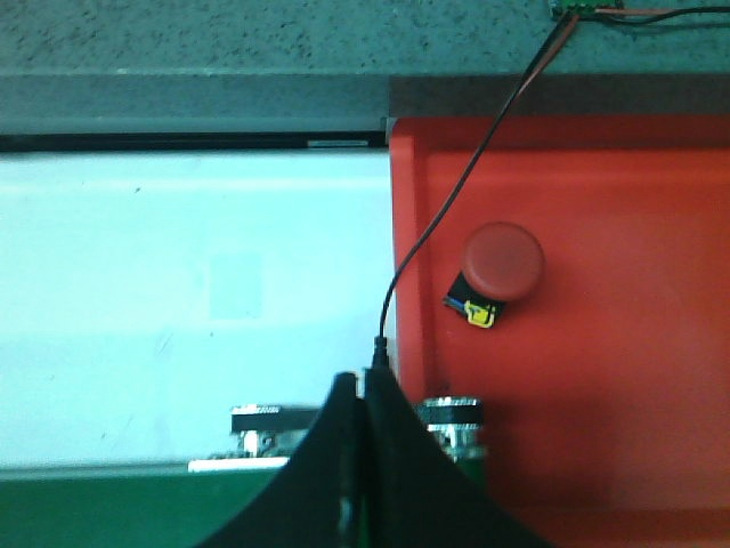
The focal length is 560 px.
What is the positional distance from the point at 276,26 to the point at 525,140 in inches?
6.33

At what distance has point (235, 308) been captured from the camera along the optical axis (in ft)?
1.084

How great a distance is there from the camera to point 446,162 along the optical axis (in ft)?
1.158

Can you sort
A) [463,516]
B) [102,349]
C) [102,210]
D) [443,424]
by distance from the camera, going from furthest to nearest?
[102,210] → [102,349] → [443,424] → [463,516]

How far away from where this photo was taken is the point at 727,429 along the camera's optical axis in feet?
1.011

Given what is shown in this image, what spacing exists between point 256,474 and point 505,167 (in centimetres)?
23.1

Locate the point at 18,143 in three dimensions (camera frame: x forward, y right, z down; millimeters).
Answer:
(358, -216, -74)

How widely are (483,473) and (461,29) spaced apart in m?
0.205

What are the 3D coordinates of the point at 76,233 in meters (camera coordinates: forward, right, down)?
(0.345, -0.173, -0.017)

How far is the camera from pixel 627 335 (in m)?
0.324

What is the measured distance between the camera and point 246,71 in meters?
0.266

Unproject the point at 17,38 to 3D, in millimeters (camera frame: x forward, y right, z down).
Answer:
(270, -164, -106)

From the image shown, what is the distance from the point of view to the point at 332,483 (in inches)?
2.94

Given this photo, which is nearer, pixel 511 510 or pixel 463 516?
pixel 463 516

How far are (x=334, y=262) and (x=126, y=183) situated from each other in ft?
0.462

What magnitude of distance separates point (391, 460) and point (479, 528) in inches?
0.75

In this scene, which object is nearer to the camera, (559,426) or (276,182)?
(559,426)

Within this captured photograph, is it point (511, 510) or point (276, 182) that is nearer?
point (511, 510)

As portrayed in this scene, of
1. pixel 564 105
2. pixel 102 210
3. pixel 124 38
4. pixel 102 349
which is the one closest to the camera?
pixel 124 38

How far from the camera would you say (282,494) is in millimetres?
72

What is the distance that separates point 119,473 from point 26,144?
0.229 metres

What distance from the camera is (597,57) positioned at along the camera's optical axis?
26.8cm

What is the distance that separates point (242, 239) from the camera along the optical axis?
0.343 meters
